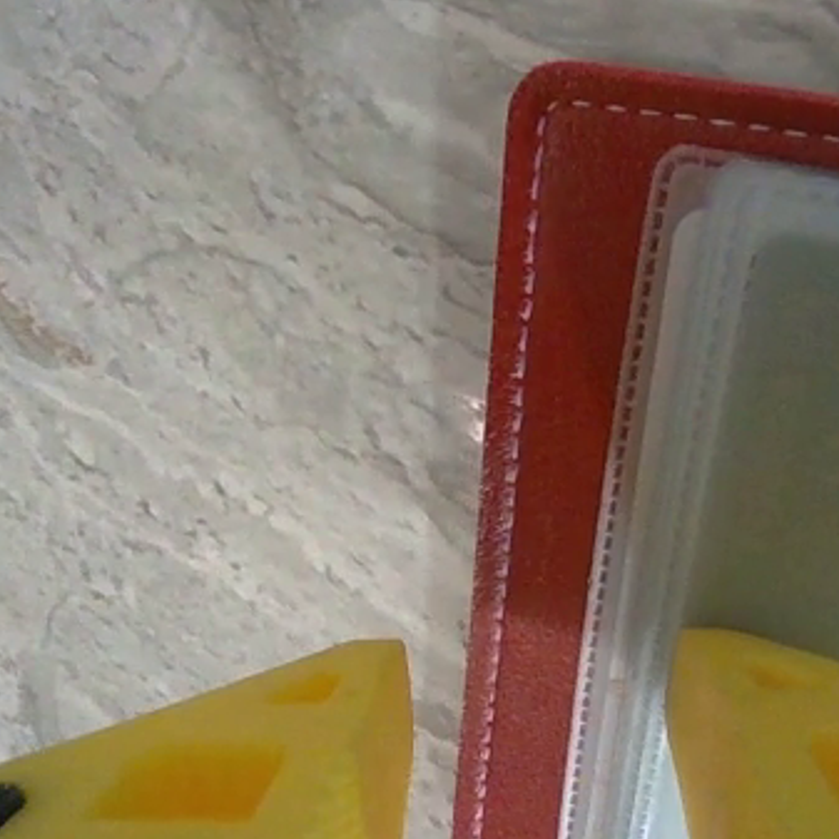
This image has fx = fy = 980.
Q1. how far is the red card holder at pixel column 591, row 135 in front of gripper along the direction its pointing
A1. 1.5 cm.

